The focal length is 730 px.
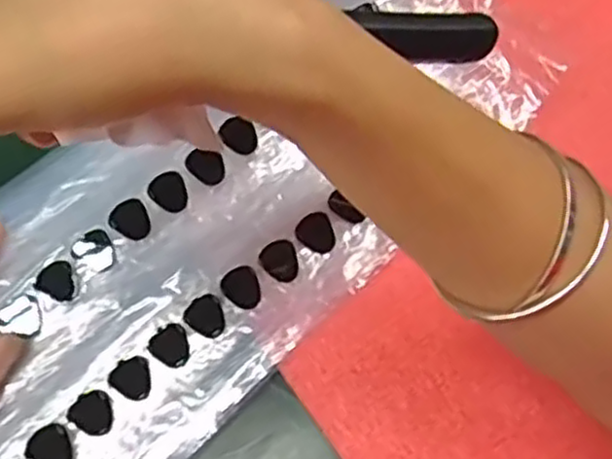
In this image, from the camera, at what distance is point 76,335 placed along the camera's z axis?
1.029 ft

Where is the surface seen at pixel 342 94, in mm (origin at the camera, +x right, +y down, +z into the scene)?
(8, -29, 153)

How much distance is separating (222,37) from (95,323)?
20.2 cm

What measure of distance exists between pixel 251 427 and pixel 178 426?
0.029 meters

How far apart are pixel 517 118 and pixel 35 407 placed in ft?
0.777

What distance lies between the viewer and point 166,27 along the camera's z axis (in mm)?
138

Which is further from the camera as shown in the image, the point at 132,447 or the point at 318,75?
the point at 132,447

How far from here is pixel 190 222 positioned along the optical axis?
323 millimetres

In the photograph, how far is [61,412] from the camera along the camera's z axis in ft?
0.986

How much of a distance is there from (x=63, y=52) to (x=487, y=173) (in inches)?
4.01

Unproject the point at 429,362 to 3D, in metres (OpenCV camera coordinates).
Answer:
(0.052, 0.054, 0.303)

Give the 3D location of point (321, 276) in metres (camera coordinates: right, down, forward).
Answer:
(0.007, 0.019, 0.314)

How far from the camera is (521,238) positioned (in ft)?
0.632

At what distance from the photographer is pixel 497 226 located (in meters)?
0.188

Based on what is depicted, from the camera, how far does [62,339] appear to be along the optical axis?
0.314 m

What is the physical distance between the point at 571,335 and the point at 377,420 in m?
0.107

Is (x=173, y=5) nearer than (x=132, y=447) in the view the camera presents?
Yes

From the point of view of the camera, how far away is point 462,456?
0.291 metres

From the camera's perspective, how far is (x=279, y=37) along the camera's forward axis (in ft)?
0.468

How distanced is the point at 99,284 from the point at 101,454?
0.068 m
